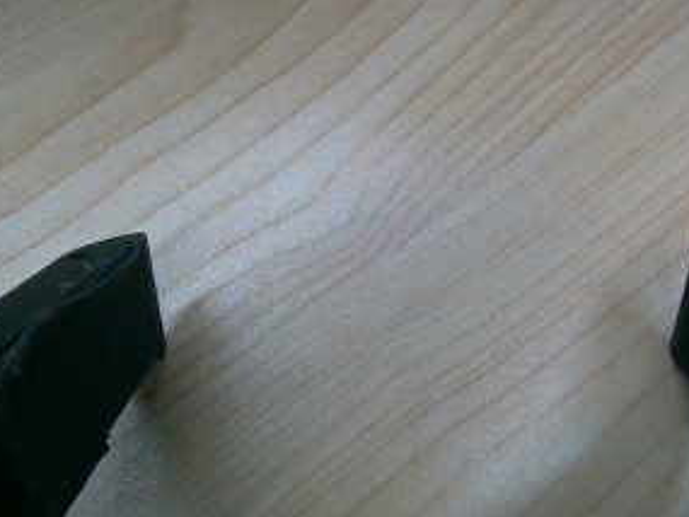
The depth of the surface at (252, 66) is 12 centimetres.
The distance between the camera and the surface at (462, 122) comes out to 11 centimetres.
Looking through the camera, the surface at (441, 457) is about 9 centimetres away.
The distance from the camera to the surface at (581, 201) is 10 centimetres.
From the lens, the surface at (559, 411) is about 9 centimetres away.
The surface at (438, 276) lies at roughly 10 centimetres from the camera.
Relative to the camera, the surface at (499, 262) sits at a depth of 10 centimetres.
